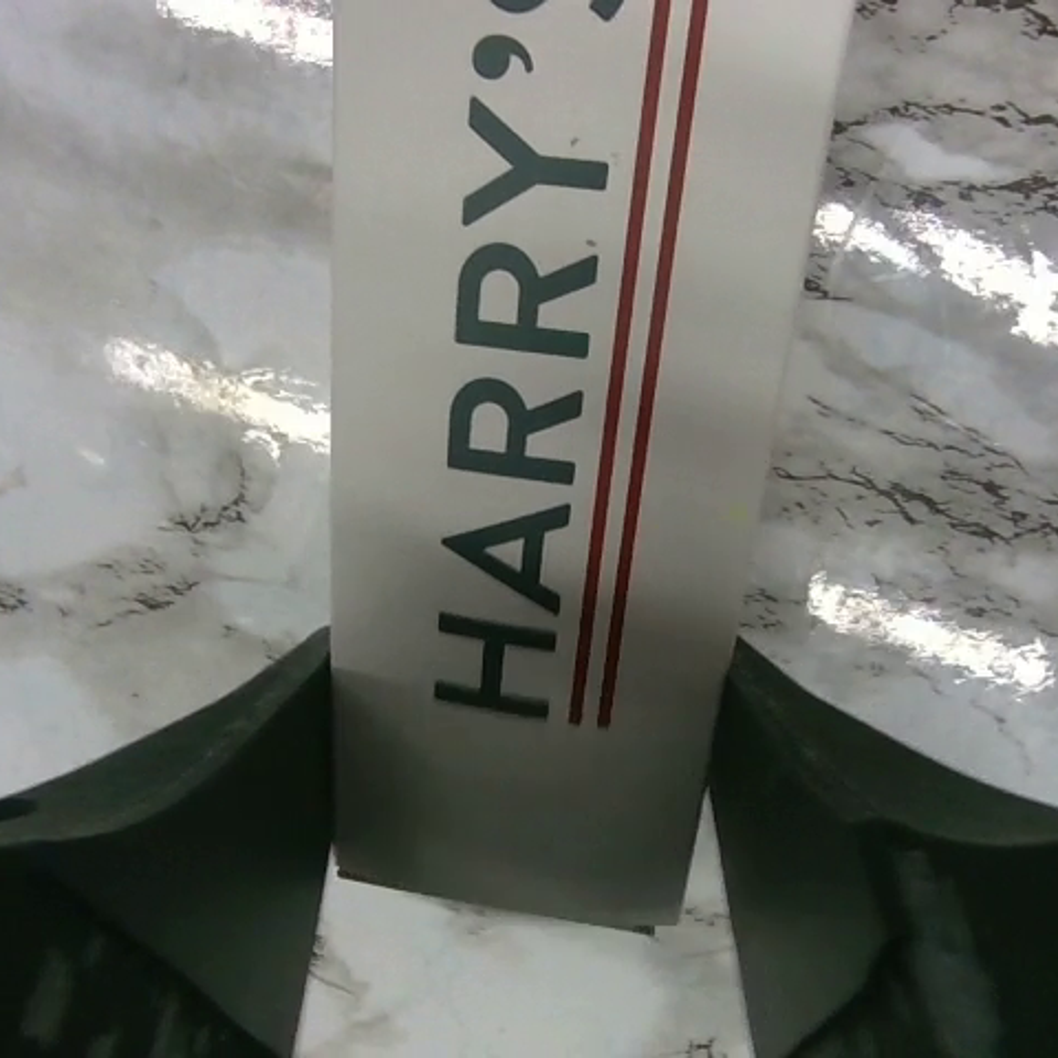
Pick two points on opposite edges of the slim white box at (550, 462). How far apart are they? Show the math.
Physical span ≈ 5.5 cm
Endpoints: (332, 460), (768, 464)
Span in pixels = √((768 - 332)² + (464 - 460)²) = 436 px
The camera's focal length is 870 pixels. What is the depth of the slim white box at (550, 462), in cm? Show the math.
Depth = focal length × physical span / span in pixels = 870 × 5.5 / 436 = 11.0 cm
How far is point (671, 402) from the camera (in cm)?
10.5
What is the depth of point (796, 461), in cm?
13.9
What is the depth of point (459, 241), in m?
0.101
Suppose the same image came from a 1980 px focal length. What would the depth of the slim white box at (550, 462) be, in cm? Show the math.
Depth = focal length × physical span / span in pixels = 1980 × 5.5 / 436 = 25.0 cm
